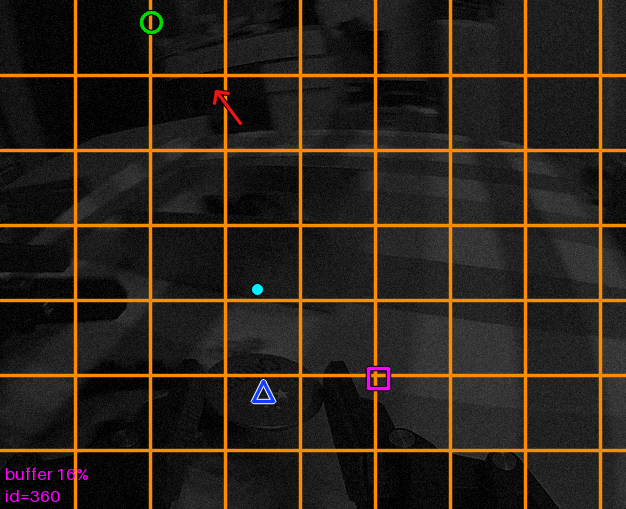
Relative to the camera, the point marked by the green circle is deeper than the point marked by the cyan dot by 1387 millimeters.
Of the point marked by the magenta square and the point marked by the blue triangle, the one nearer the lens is the point marked by the blue triangle.
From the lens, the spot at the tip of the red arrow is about 2117 millimeters away.
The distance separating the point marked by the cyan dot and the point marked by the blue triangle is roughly 129 millimeters.
